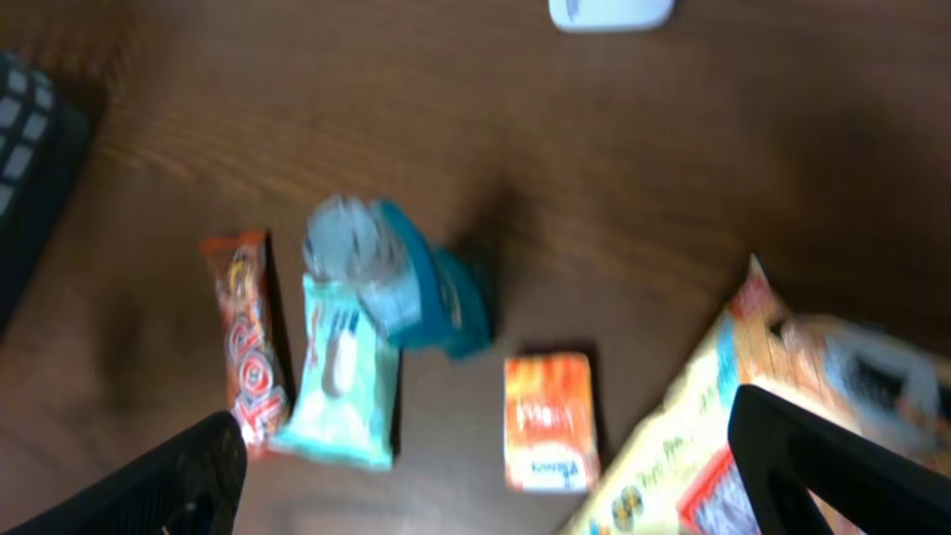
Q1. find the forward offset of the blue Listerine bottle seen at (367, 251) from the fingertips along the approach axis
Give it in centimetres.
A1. 9.4 cm

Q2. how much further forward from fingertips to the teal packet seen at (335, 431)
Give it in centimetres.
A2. 16.5 cm

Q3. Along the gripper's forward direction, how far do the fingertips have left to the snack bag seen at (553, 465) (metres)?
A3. 0.132 m

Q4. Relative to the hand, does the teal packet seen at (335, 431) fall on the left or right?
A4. left

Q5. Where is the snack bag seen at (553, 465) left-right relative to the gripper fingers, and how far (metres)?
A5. right by 0.046 m

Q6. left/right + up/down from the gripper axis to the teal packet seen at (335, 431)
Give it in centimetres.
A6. left by 8.9 cm / down by 15.4 cm

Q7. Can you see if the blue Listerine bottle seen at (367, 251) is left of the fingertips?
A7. yep

